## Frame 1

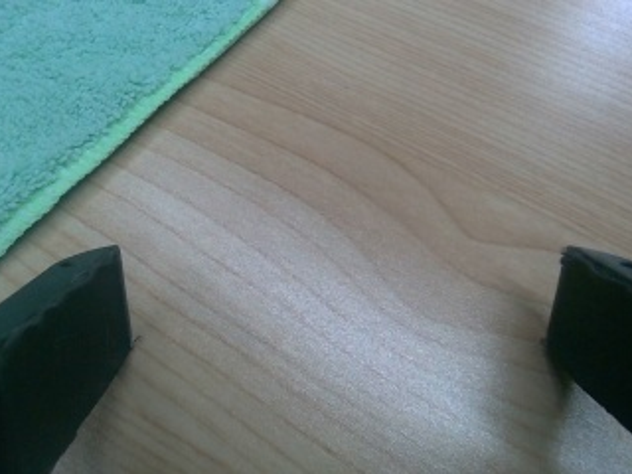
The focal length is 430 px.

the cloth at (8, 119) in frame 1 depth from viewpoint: 12.0 centimetres.
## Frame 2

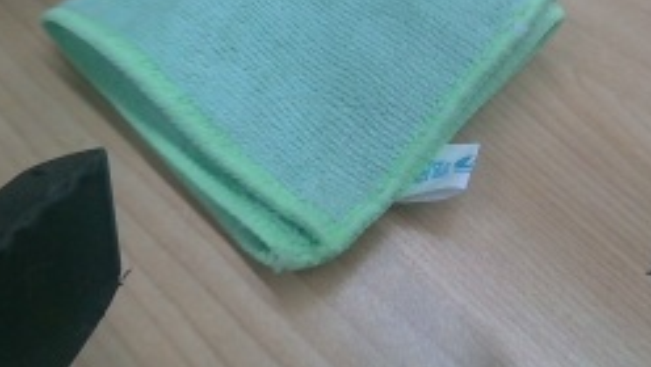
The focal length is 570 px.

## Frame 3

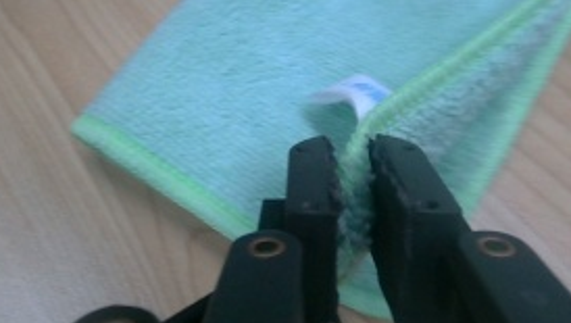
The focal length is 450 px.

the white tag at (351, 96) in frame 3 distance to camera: 13.1 centimetres.
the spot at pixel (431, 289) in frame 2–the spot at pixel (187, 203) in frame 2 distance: 7.4 centimetres.
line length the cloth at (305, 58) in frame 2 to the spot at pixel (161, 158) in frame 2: 5.4 centimetres.
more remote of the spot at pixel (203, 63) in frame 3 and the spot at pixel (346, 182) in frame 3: The spot at pixel (203, 63) in frame 3.
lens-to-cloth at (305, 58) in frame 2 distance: 16.6 centimetres.
